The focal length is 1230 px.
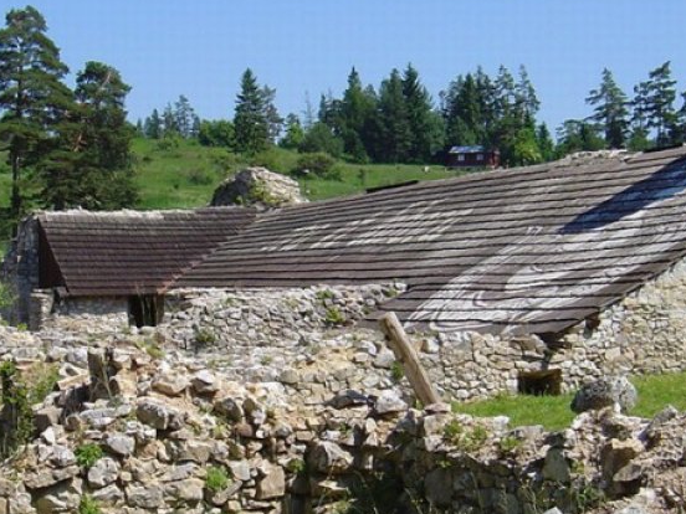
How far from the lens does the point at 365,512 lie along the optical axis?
322 inches

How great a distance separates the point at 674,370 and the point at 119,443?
882 centimetres

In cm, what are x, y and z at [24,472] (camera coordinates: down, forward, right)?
(129, 731, -190)

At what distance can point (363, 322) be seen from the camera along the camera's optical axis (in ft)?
58.4

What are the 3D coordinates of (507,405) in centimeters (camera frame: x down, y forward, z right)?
(155, 1284, 171)

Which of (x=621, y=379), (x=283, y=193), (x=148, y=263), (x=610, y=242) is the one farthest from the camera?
(x=283, y=193)

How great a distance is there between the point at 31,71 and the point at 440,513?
49.1 metres

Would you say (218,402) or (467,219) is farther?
(467,219)

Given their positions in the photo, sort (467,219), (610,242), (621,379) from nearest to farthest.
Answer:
(621,379) → (610,242) → (467,219)

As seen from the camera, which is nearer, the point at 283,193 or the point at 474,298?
the point at 474,298

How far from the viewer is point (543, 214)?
60.7 feet

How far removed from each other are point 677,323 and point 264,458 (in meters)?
7.91

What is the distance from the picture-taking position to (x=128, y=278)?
2624 cm

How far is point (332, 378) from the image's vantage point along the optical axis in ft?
35.6

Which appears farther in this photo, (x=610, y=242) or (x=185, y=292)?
(x=185, y=292)

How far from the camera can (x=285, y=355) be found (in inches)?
463

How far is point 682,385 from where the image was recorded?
13.3m

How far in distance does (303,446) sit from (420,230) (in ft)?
41.6

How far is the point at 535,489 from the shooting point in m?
6.95

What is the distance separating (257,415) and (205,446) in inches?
18.2

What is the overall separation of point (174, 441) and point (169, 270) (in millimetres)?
19231

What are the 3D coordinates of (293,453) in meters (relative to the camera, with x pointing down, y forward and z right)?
(1.34, 8.39, -0.34)

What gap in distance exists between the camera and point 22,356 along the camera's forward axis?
16.3 meters
